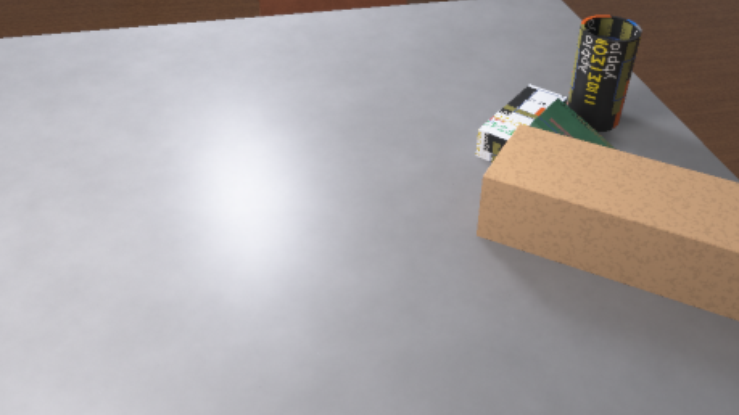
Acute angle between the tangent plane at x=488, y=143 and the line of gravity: 1 degree
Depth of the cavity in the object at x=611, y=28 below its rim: 97 mm
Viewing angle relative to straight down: 51 degrees
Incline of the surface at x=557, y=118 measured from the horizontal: 26 degrees
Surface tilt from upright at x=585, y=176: 90 degrees
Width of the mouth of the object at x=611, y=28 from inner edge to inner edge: 53 mm
